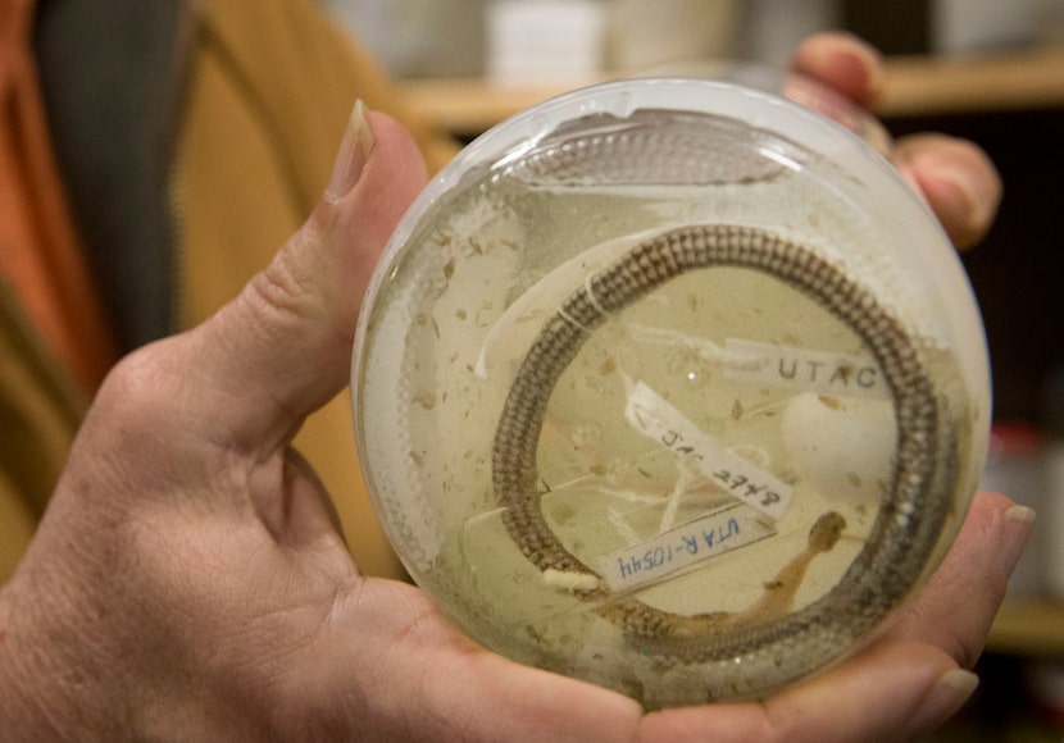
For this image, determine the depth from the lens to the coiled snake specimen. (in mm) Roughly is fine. 266 mm
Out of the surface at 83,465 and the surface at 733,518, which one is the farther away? The surface at 83,465
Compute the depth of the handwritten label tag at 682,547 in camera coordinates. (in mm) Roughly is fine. 272 mm
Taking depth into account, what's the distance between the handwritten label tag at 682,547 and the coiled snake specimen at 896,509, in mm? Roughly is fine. 38 mm
